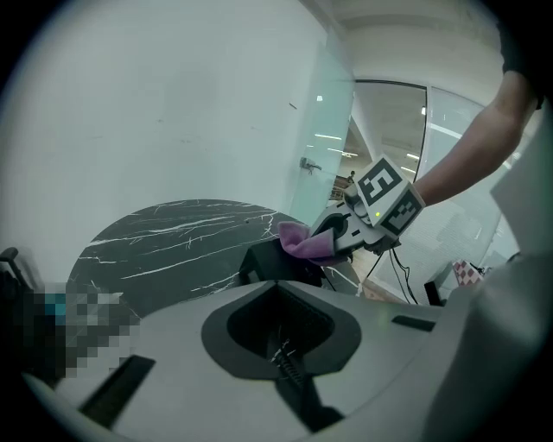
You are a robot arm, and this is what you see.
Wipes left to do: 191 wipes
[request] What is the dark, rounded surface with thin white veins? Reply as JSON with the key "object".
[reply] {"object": "table"}
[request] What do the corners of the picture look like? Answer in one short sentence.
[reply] The corners are dark, as if seen through a round fisheye lens.
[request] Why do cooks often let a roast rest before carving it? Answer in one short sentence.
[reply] Resting helps the meat keep more of its juices when it is cut.
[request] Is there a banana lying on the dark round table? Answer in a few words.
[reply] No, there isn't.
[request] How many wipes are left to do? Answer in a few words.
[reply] 191 wipes
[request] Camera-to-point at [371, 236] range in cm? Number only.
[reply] 14.9
